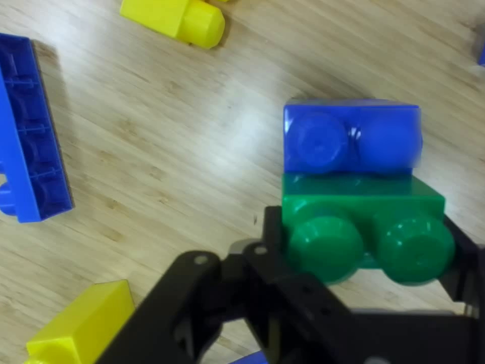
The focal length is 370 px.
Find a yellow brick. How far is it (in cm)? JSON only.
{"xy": [71, 342], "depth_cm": 22.9}
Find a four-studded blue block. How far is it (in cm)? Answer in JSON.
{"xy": [8, 110], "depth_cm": 24.4}
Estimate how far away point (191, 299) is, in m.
0.097
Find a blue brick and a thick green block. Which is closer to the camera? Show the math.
Blue brick: pixel (352, 135), depth: about 17.0 cm
Thick green block: pixel (363, 220), depth: about 14.5 cm
Comparison: 14.5 < 17.0
Closer to the camera: thick green block
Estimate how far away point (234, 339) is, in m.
0.316
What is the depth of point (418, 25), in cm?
25.4
